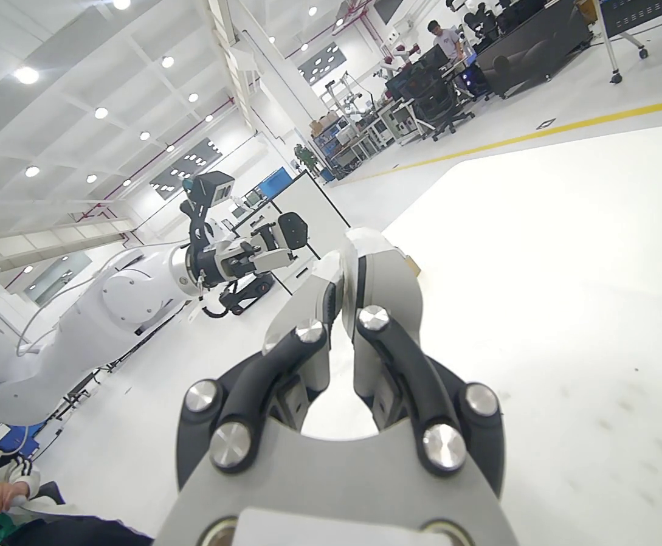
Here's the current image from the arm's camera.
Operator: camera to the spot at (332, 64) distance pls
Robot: The z-distance from the camera to the spot at (332, 64) is 19.3 feet.
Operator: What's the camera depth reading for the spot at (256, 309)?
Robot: The estimated depth of the spot at (256, 309) from the camera is 11.9 feet.
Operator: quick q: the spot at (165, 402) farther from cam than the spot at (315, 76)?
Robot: no
